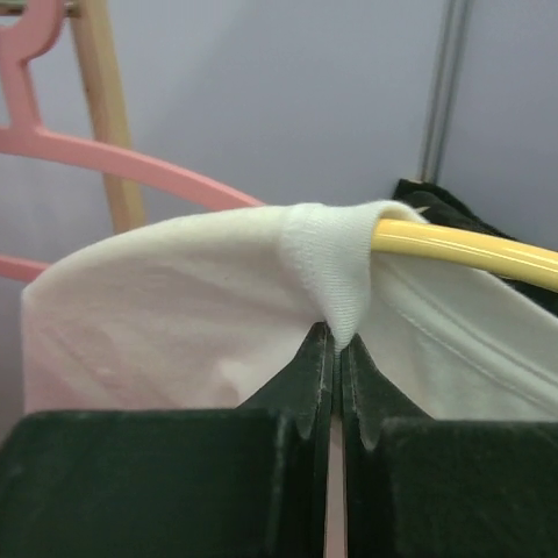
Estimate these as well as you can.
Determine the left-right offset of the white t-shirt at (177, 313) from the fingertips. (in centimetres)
left by 6 centimetres
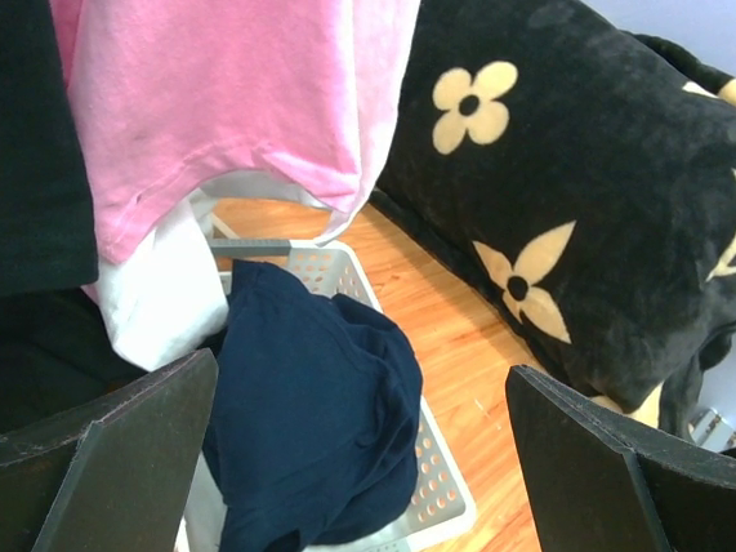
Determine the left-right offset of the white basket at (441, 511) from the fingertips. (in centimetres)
right by 6 centimetres
